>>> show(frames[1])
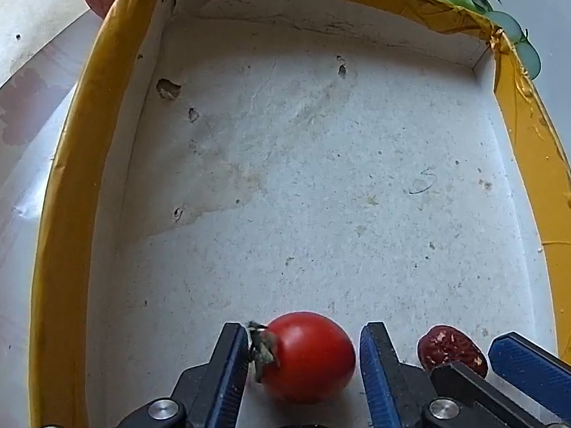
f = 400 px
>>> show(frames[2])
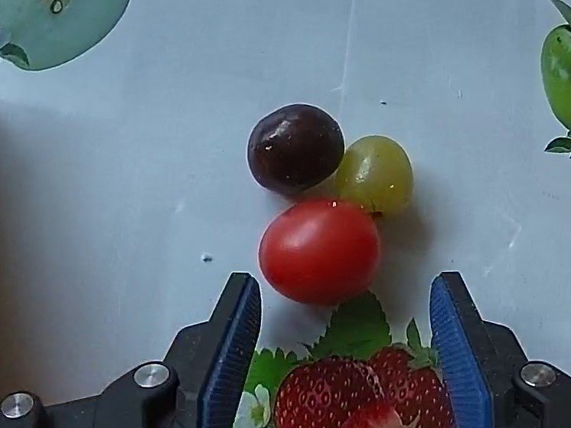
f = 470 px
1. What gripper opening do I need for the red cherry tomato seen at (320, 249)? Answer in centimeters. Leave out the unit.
3.2
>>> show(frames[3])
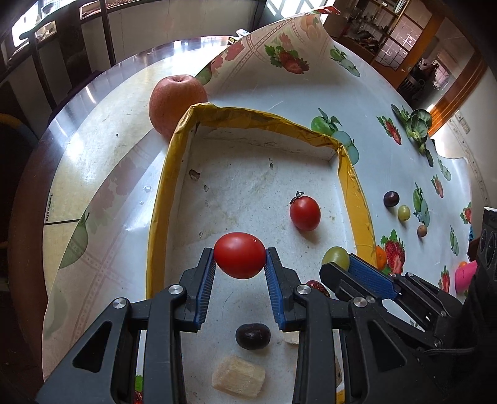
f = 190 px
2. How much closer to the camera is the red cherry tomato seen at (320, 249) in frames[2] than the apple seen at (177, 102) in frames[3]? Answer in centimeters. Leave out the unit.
4.8
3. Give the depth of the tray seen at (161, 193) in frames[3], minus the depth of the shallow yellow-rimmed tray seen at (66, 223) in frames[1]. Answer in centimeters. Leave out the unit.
2.7
